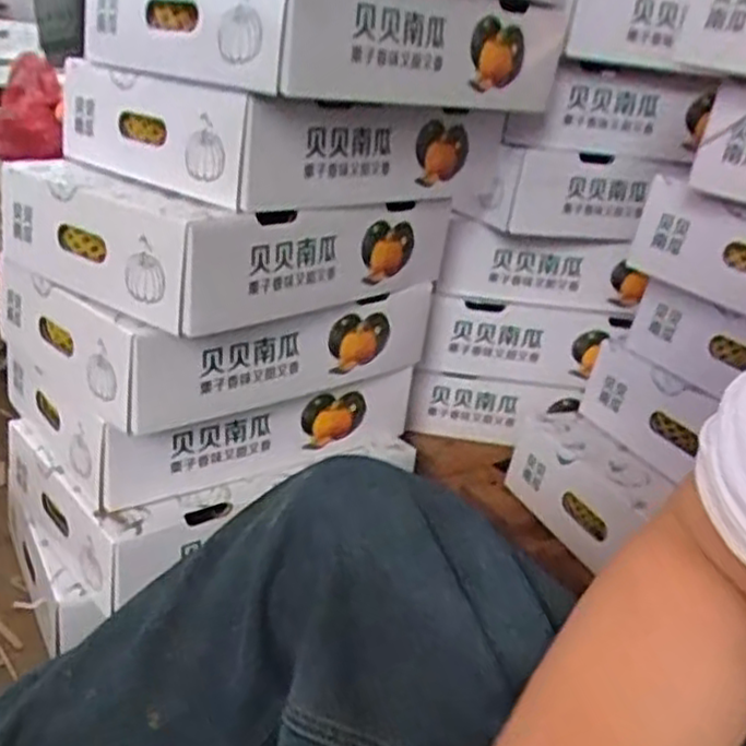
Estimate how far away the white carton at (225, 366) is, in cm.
79.7
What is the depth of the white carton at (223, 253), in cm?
76.2
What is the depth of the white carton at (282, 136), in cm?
76.5
